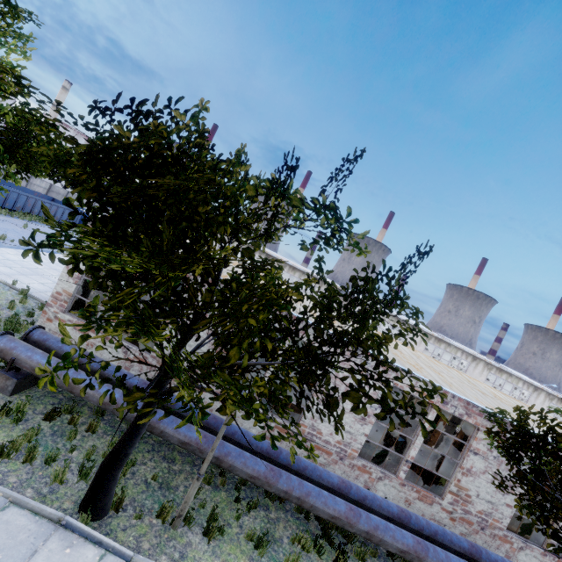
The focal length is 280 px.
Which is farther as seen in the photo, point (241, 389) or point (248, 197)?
point (248, 197)

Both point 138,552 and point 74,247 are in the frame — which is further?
point 138,552

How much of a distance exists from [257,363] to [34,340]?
828 cm

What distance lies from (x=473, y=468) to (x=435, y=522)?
98.9 inches

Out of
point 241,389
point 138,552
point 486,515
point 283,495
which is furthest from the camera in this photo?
point 486,515

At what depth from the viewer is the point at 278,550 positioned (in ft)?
22.7

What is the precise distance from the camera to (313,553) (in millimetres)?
7219

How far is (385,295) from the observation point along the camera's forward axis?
14.5 ft

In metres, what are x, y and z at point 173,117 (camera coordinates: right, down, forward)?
(-1.79, -2.72, 4.67)

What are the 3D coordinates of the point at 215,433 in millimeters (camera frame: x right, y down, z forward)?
(-1964, 4575, 8438)

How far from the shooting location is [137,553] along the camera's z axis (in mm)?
5453

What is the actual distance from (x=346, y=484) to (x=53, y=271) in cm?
2008

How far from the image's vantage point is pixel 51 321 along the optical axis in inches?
425

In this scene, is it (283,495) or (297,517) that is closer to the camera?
(283,495)

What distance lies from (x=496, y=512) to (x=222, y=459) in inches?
438

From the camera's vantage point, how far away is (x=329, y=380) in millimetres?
2582

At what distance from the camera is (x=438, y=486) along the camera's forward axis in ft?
36.6

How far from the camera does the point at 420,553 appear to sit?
24.3 feet

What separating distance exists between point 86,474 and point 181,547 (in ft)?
8.58

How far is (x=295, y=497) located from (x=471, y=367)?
33.9 metres

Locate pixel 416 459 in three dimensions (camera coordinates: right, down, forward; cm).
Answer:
(783, 1031, 1622)

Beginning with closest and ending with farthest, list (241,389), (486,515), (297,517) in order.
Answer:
(241,389) → (297,517) → (486,515)

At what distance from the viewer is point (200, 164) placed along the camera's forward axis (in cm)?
414
